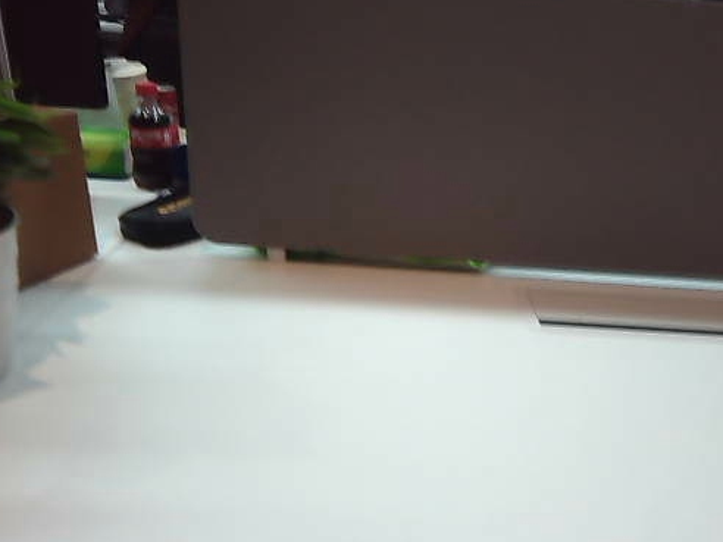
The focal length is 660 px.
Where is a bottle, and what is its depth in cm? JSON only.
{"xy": [153, 135], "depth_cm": 103.3}
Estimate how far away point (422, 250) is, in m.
0.840
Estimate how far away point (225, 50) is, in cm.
73.4
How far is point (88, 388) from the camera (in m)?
0.572
